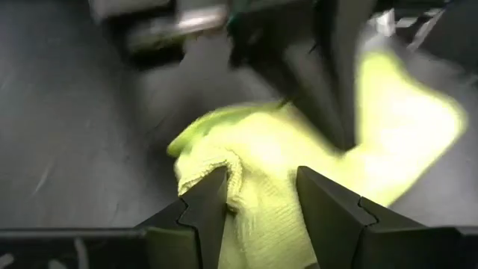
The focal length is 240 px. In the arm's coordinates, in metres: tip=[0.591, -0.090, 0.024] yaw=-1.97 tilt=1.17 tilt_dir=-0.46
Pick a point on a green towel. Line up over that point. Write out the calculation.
Green towel: at (258, 139)
Going straight down, the gripper lands at: (257, 194)
Offset right in the image ≈ -0.001 m
Offset up in the image ≈ 0.029 m
Image right, in the arm's axes = (cos(yaw), sin(yaw)) = (cos(-1.97), sin(-1.97)) = (-0.389, -0.921)
Image up, in the arm's axes = (-sin(yaw), cos(yaw)) = (0.921, -0.389)
Move = offset right · image right + offset up · image up = -0.001 · (-0.389, -0.921) + 0.029 · (0.921, -0.389) = (0.027, -0.010) m
Target = tip + move = (0.591, -0.090) + (0.027, -0.010) = (0.618, -0.100) m
Length of the move = √(0.027² + (-0.010)²) = 0.029 m
Already lined up (within 0.02 m)? 0.029 ≥ 0.02, so no
